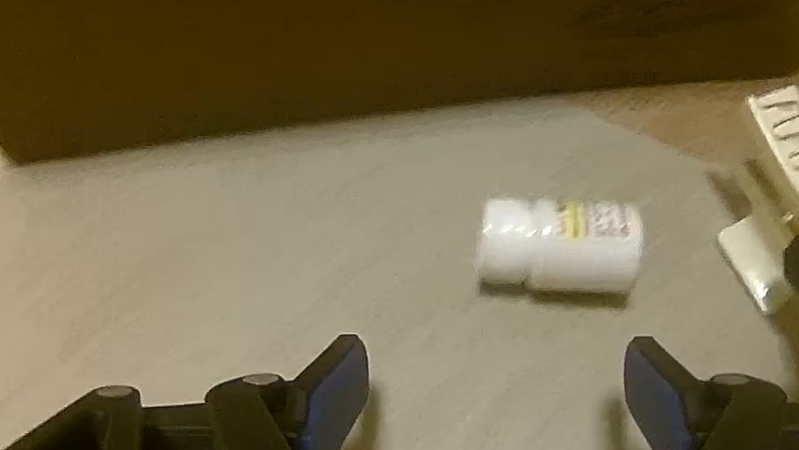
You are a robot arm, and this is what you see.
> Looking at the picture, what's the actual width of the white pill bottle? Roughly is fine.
27 mm
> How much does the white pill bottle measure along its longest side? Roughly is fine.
47 mm
